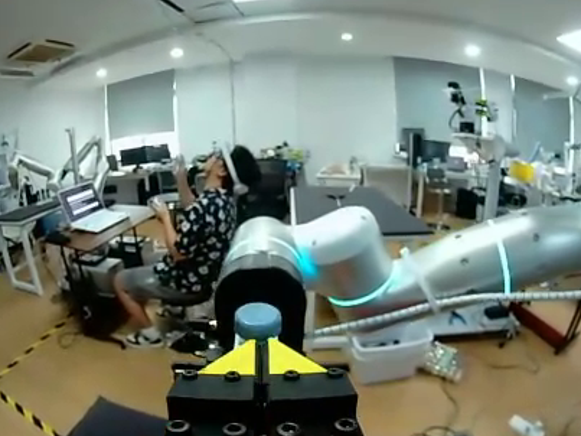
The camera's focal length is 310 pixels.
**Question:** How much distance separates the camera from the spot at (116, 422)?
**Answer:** 392 millimetres

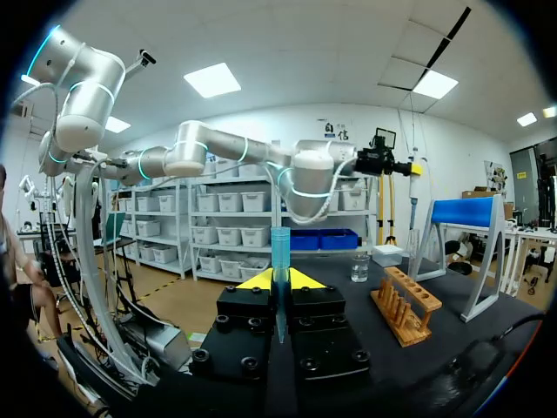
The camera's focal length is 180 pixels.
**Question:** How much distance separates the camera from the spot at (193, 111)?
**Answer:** 2639 millimetres

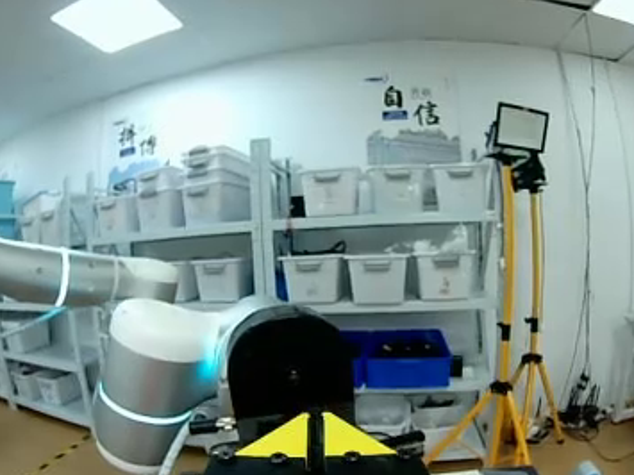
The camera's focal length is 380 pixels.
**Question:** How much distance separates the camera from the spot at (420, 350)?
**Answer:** 1955 millimetres

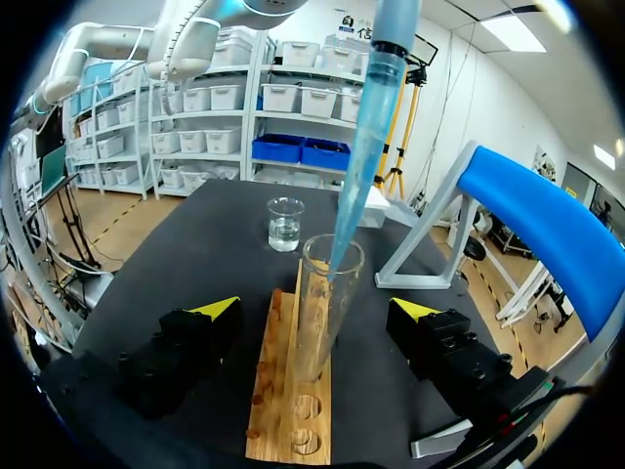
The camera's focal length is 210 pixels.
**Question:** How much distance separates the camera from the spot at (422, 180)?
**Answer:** 2299 millimetres

